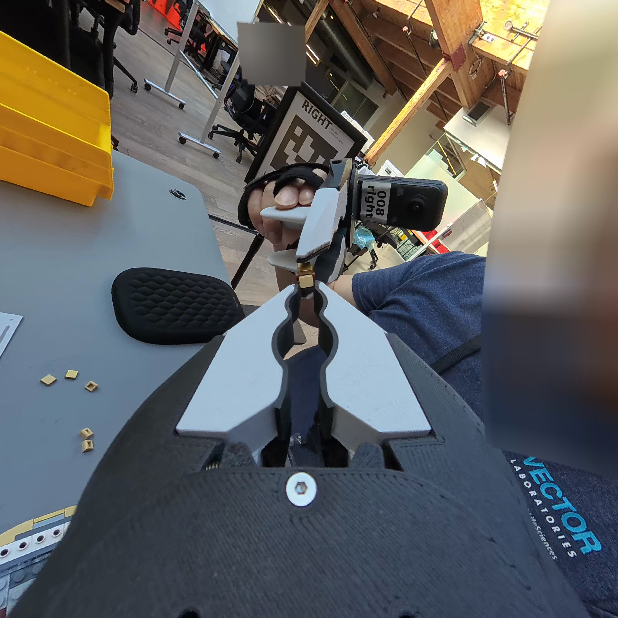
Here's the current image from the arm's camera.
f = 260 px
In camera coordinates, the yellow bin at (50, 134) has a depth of 12.3 inches.
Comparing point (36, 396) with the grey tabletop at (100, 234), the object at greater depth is the grey tabletop at (100, 234).
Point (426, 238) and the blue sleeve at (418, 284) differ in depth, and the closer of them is the blue sleeve at (418, 284).
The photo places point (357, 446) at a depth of 2.7 inches.
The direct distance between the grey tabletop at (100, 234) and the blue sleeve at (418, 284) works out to 18.8 inches.
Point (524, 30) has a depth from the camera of 144.8 inches.
